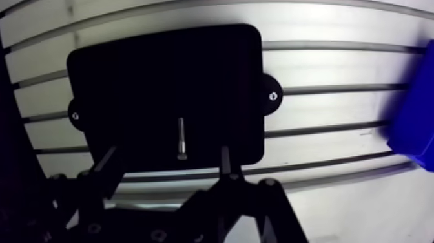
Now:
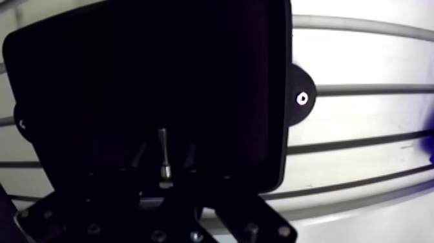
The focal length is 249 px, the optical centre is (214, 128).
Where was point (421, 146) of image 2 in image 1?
[378, 134]
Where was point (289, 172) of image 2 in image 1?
[268, 151]
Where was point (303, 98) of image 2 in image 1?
[273, 96]
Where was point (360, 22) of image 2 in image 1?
[315, 43]
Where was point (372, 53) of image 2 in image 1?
[325, 63]
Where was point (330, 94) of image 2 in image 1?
[295, 93]
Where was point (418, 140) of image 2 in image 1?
[375, 129]
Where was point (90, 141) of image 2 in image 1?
[129, 127]
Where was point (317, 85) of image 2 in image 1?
[284, 87]
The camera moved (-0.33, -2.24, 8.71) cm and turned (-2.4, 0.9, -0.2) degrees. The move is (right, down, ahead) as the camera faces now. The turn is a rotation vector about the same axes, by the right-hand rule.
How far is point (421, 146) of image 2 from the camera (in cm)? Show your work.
In image 1: (378, 134)
Lens distortion: too large to triangulate
Depth ≈ 19.6 cm
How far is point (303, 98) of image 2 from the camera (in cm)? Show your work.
In image 1: (273, 96)
Lens distortion: too large to triangulate
Depth ≈ 16.0 cm
